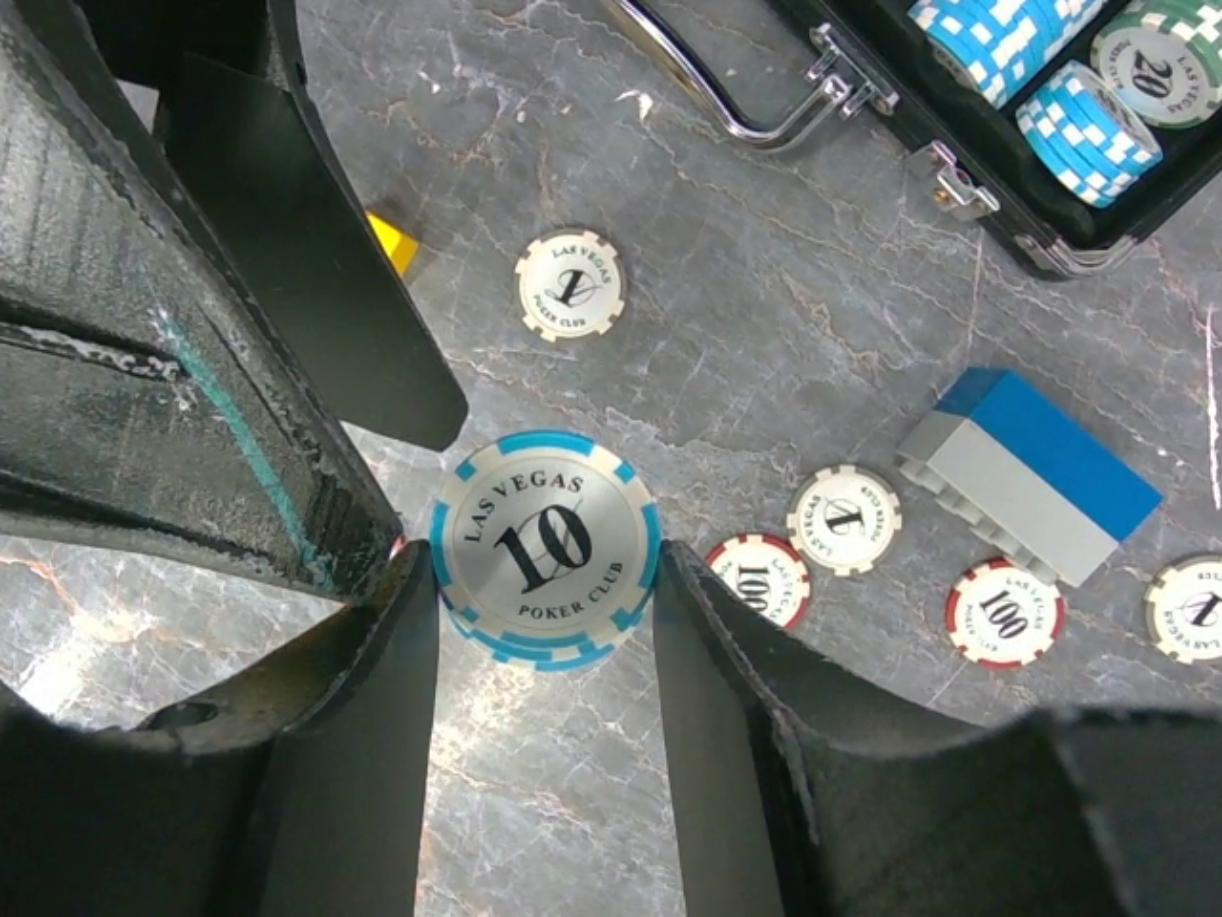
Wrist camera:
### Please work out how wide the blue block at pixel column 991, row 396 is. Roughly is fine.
~2cm

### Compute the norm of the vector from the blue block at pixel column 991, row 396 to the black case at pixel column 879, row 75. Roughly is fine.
~10cm

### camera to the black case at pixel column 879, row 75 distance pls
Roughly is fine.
~24cm

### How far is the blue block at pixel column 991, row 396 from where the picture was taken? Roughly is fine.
~25cm

